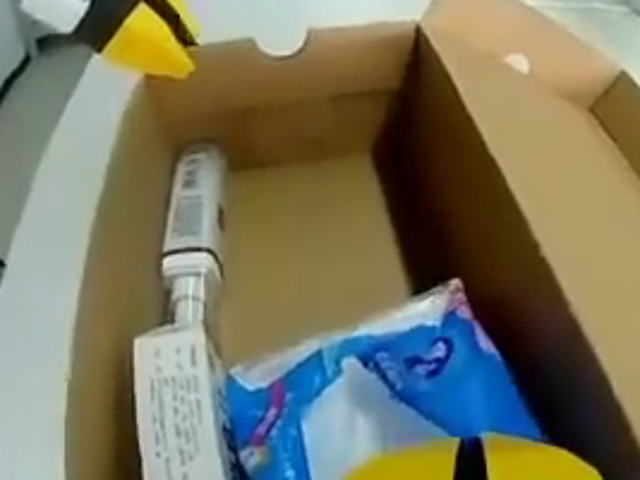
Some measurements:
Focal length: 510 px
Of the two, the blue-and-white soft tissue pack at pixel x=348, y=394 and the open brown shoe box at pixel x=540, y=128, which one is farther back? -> the open brown shoe box
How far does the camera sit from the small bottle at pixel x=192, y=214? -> 10.1 inches
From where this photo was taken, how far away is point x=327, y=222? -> 11.1 inches
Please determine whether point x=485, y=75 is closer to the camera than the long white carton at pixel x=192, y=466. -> no
